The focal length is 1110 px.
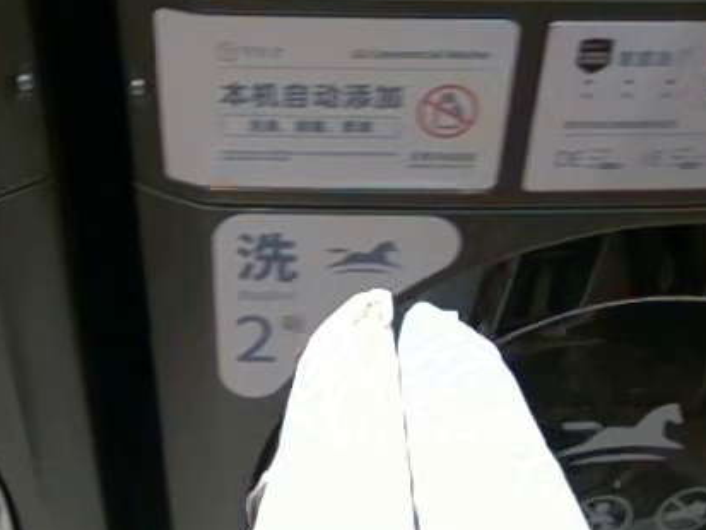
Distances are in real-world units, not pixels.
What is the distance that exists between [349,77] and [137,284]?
0.831 ft

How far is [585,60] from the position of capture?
630 millimetres

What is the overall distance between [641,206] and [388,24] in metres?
0.197

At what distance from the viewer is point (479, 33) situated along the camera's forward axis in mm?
614

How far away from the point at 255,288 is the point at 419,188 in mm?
121

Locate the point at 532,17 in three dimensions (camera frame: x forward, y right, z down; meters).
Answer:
(0.613, 0.092, -0.126)

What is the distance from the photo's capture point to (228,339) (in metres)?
0.736

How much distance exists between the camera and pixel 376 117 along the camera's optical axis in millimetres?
641

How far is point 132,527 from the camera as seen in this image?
36.46 inches

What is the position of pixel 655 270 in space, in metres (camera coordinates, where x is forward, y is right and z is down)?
(0.739, 0.193, 0.005)

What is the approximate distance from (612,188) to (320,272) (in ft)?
0.591

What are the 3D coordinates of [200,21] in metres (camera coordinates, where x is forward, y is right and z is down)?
(0.604, -0.079, -0.124)

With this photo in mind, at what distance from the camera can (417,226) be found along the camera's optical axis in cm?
69.0

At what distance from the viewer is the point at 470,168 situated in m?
0.666

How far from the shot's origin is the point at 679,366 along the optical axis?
808mm

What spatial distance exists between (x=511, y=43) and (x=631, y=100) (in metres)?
0.079

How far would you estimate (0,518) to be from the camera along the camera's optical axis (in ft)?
2.707

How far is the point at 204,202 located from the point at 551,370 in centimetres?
27.7
